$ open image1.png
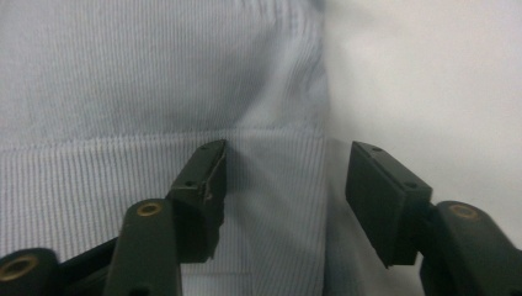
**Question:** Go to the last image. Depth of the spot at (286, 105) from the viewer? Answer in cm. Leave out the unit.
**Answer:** 12.0

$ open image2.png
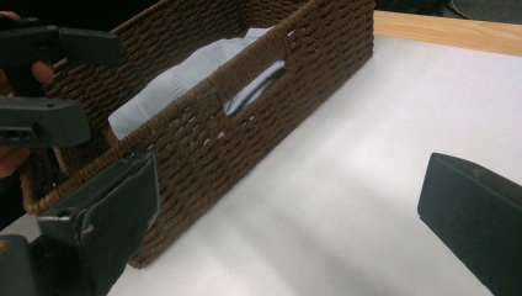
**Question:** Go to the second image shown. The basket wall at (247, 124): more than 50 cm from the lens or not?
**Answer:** No

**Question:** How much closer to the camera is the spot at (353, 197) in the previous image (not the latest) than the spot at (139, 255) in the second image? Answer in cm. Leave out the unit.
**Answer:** 14.2

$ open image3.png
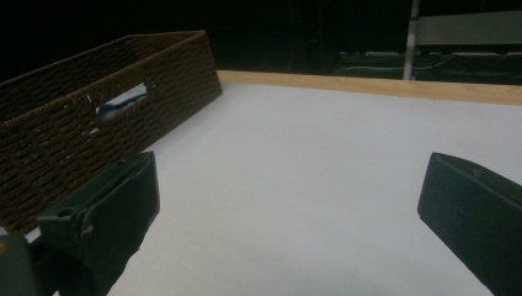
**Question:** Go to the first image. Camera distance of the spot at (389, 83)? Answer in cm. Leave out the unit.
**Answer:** 13.6

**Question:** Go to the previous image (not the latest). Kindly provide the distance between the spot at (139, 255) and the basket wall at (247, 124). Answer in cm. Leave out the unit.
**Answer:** 15.6

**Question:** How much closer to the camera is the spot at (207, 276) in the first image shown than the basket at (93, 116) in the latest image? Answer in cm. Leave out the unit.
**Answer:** 23.9

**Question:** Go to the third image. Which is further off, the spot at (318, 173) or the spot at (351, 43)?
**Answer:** spot at (351, 43)

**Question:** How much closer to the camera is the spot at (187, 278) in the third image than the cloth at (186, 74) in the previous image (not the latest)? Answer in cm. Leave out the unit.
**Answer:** 8.9

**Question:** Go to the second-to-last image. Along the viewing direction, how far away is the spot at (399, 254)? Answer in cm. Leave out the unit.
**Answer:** 20.0

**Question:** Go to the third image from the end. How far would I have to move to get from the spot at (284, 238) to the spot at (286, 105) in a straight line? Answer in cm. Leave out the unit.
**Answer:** 5.7

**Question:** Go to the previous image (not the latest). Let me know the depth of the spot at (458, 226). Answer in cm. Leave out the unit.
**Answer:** 7.2

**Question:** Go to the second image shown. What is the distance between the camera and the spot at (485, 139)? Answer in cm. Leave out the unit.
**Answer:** 23.7

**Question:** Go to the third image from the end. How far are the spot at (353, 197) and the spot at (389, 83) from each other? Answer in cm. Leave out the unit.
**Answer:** 7.1

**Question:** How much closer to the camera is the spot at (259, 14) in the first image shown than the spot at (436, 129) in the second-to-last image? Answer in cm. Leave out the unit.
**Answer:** 13.1

